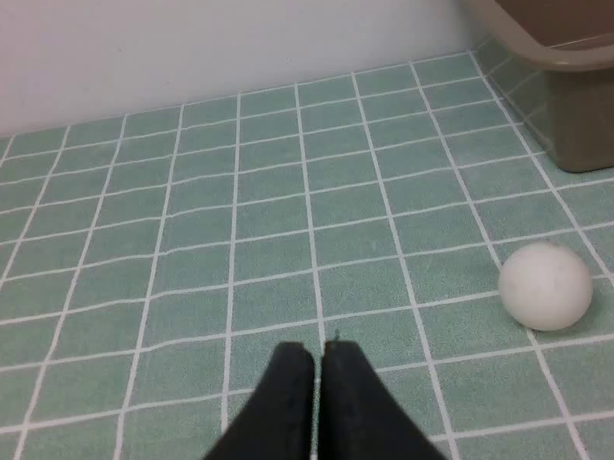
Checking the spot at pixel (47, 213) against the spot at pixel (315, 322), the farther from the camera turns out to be the spot at pixel (47, 213).
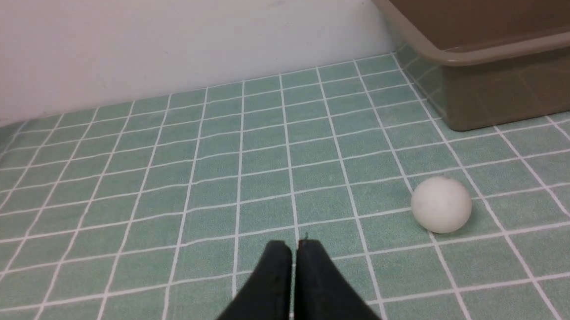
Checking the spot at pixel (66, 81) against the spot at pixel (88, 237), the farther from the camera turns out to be the spot at pixel (66, 81).
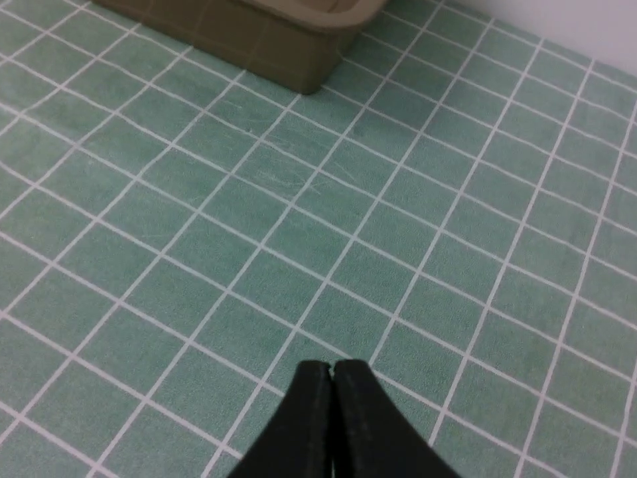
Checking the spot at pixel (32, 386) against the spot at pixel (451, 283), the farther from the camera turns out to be the spot at pixel (451, 283).
